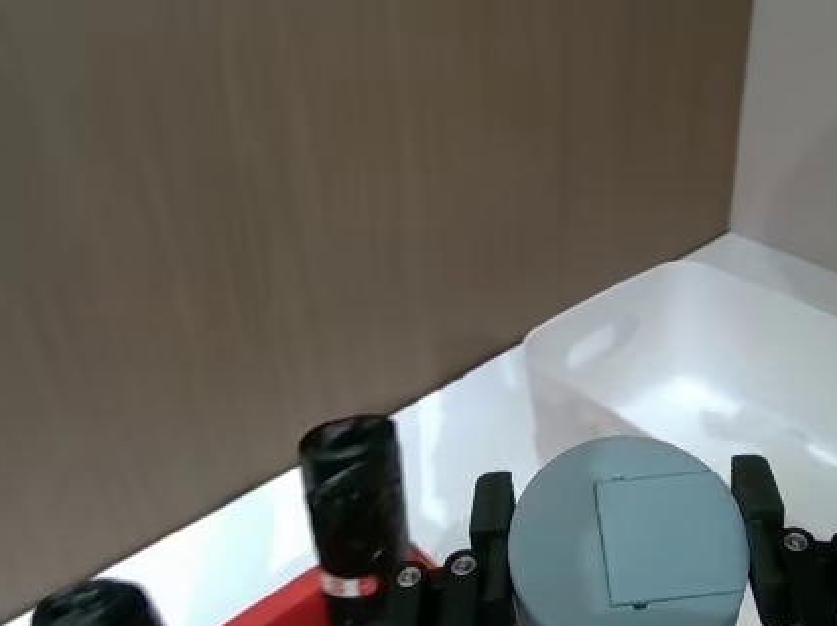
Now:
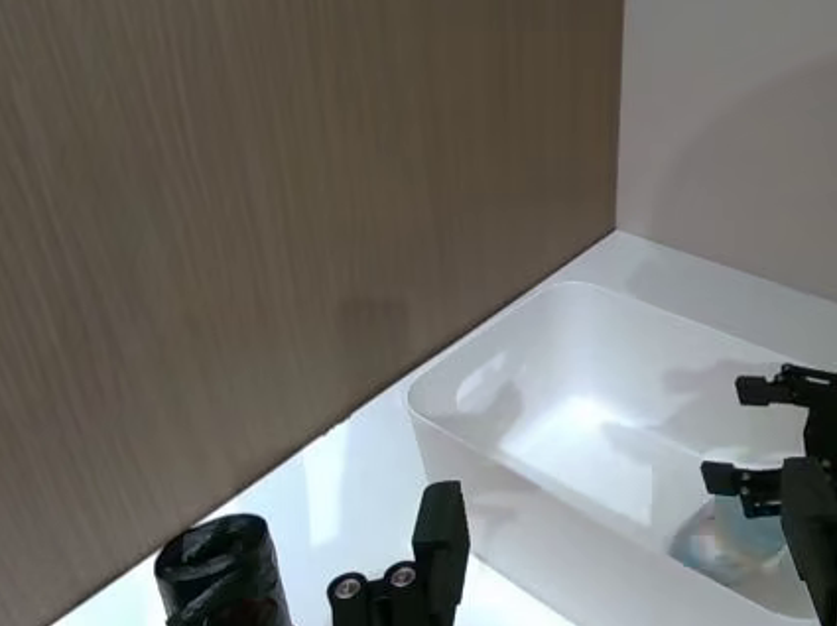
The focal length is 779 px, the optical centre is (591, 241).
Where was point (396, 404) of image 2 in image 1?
[504, 367]
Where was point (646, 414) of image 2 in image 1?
[752, 401]
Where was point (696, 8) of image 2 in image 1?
[825, 11]
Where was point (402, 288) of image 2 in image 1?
[522, 260]
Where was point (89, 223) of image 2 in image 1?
[261, 157]
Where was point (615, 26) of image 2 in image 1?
[743, 28]
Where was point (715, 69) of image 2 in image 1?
out of view
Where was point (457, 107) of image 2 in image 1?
[587, 90]
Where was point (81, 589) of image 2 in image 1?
[220, 496]
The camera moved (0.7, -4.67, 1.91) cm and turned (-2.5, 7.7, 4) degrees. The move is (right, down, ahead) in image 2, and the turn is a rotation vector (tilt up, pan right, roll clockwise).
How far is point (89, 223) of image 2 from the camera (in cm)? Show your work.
Same point in image 1: (261, 157)
Lens distortion: small
Without the rotation = (261, 157) rotated by (2.5, -7.7, -4) degrees = (120, 144)
Disparity in y = 144 − 223 = -79 px
Pixels from centre = 144 − 241 = -97 px
Depth = (focal length × move down − pixels from centre × move ahead) ÷ disparity = (779 × (-4.67) − (-97) × 1.91) ÷ (-79) = (-3637.93 − (-185.27)) ÷ (-79) = -3452.66 ÷ (-79) = 43.7 cm
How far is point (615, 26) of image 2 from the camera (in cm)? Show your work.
Same point in image 1: (743, 28)
Lens distortion: small
Without the rotation = (743, 28) rotated by (2.5, -7.7, -4) degrees = (622, -12)
Disparity in y = -12 − 26 = -38 px
Pixels from centre = -12 − 241 = -253 px
Depth = (focal length × move down − pixels from centre × move ahead) ÷ disparity = (779 × (-4.67) − (-253) × 1.91) ÷ (-38) = (-3637.93 − (-483.23)) ÷ (-38) = -3154.7 ÷ (-38) = 83.0 cm
